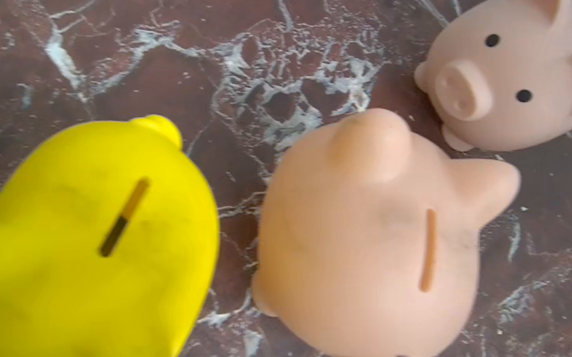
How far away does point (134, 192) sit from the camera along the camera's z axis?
0.141 metres

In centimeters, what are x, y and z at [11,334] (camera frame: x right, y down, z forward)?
(-8.8, 4.8, 11.7)

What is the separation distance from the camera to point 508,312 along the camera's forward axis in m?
0.344

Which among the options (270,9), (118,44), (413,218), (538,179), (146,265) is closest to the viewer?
(146,265)

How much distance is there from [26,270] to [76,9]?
0.643ft

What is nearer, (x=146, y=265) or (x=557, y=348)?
(x=146, y=265)

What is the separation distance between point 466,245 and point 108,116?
0.201 metres

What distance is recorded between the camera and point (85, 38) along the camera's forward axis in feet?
0.795

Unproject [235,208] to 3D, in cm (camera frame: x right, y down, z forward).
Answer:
(-3.5, 1.8, 26.5)

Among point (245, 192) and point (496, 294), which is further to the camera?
point (496, 294)

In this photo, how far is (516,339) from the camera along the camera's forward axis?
341mm

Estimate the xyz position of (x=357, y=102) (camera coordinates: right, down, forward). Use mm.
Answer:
(51, -57, 333)

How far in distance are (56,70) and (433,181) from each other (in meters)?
0.219

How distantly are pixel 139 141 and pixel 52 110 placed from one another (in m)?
0.113

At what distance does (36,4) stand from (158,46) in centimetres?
8.6

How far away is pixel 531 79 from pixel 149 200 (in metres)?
0.248

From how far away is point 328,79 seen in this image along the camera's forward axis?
0.326m

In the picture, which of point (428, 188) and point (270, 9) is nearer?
point (428, 188)

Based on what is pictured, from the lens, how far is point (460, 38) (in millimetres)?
305

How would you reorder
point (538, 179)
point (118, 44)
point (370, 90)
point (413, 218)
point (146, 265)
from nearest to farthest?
1. point (146, 265)
2. point (413, 218)
3. point (118, 44)
4. point (370, 90)
5. point (538, 179)

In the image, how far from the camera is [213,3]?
0.969 ft

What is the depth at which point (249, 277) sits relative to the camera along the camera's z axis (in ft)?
0.848

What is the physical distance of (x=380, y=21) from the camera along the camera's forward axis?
367 millimetres
